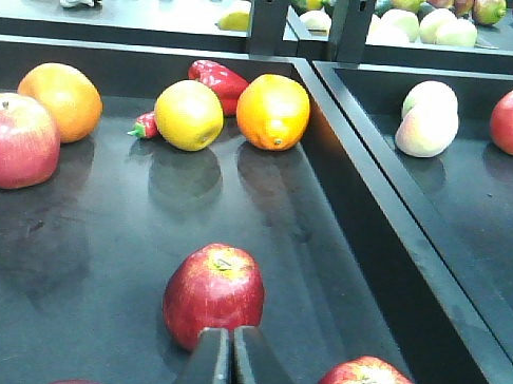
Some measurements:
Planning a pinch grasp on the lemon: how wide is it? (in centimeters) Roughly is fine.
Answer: 8
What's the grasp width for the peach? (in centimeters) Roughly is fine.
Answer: 7
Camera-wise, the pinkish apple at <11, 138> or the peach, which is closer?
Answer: pinkish apple
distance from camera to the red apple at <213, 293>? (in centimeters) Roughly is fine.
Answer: 36
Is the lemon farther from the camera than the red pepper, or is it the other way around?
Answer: red pepper
